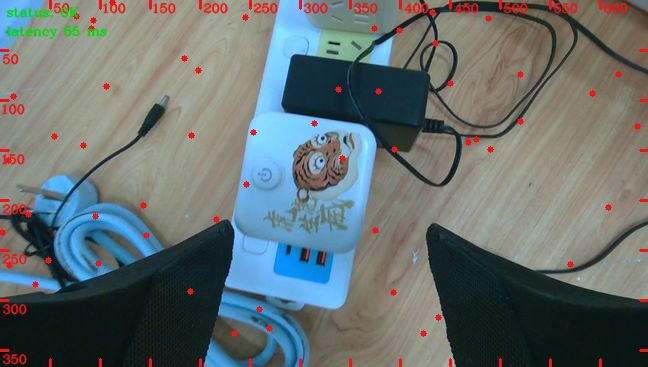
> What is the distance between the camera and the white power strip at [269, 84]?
21.3 cm
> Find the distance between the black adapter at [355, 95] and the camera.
14.4 cm
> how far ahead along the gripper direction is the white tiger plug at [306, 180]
1.0 cm
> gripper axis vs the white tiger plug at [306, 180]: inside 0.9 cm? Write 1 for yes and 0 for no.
0
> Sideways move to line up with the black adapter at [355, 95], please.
right 1.1 cm
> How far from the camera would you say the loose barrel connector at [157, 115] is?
24.0 cm
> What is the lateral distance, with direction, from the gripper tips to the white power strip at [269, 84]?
left 4.0 cm
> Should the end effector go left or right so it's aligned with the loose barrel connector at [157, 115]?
left
